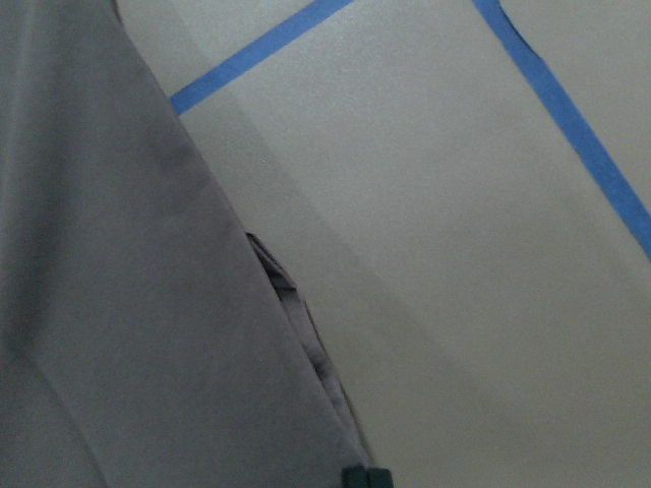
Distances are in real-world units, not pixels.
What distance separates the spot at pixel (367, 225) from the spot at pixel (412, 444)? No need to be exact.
They're about 9 cm apart.
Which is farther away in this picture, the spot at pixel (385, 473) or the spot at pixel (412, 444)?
the spot at pixel (412, 444)
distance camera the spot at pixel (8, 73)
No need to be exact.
Approximately 21 cm.
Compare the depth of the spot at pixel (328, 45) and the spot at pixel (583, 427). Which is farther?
That would be the spot at pixel (328, 45).
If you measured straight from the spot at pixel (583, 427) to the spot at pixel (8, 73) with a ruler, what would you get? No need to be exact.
approx 28 cm
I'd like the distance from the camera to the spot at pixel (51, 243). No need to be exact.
I'd estimate 20 cm.
